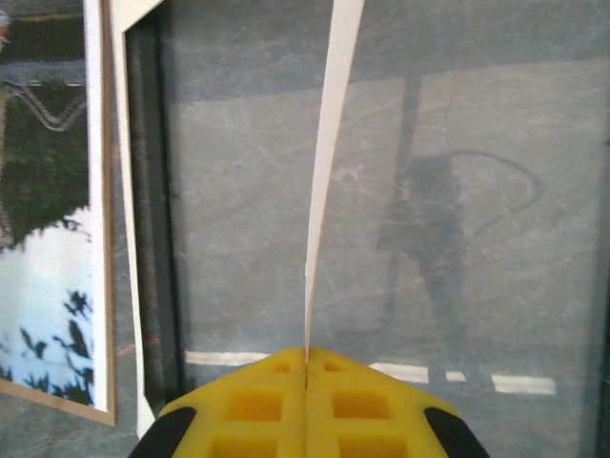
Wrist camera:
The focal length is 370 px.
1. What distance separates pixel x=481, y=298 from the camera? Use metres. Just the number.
0.251
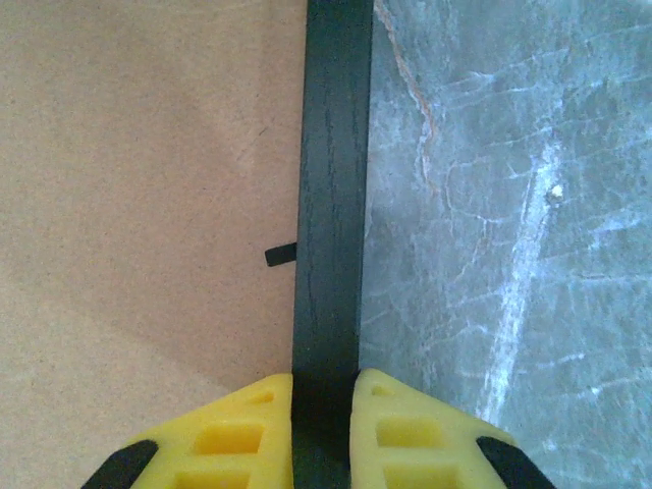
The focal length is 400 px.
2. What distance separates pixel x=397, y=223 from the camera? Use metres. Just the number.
0.108
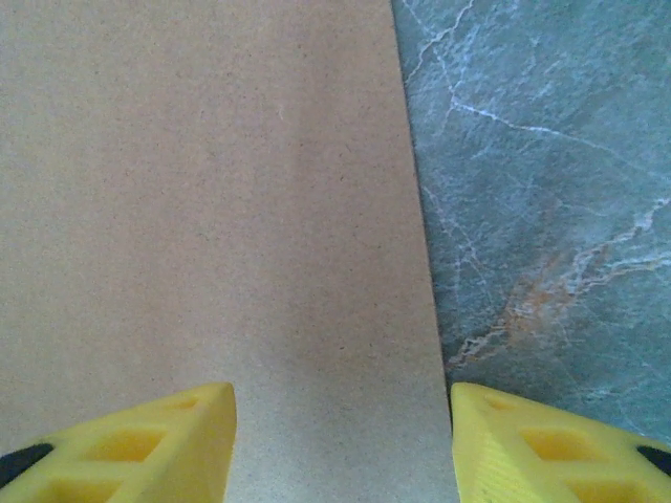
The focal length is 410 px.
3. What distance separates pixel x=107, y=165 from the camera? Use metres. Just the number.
0.111
